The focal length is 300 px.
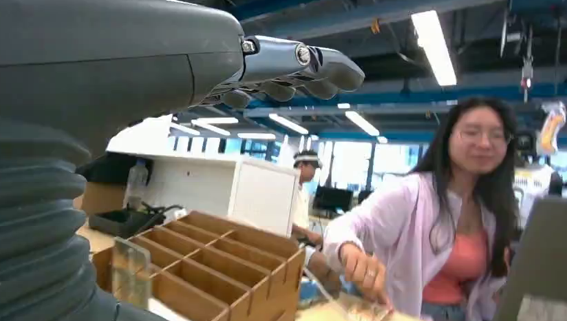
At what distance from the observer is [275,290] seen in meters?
0.26

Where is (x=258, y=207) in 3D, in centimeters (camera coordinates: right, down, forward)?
(-5.1, 9.6, 60.1)

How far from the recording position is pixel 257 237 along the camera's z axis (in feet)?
1.04

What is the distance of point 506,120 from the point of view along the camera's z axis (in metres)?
0.70

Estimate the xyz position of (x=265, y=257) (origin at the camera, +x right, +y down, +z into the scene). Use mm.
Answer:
(-17, 94, 283)

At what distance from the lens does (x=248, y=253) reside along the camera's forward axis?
0.29 m

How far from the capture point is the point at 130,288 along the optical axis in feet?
0.70

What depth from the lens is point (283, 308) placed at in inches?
10.74

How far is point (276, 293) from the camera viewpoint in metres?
0.26

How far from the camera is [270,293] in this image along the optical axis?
25.4 centimetres

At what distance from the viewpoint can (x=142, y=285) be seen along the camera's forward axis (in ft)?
0.67
